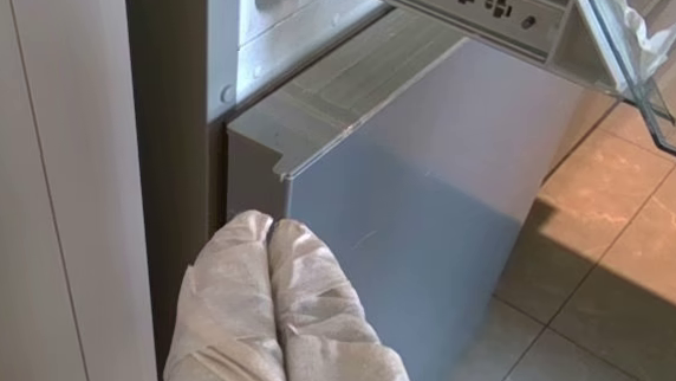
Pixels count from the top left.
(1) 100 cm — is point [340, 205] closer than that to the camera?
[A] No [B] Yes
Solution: [B] Yes
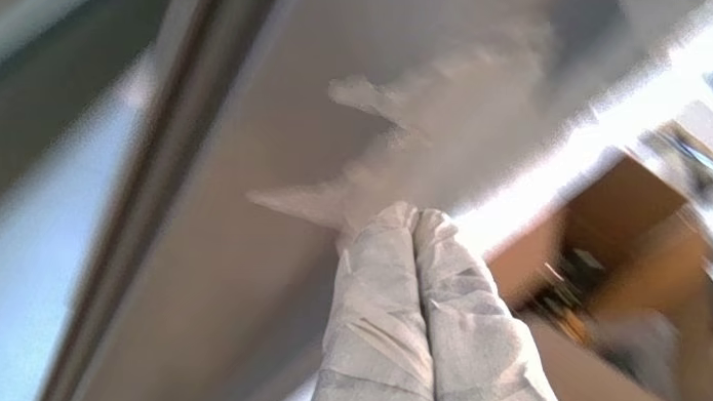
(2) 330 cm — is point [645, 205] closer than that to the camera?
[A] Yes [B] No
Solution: [A] Yes
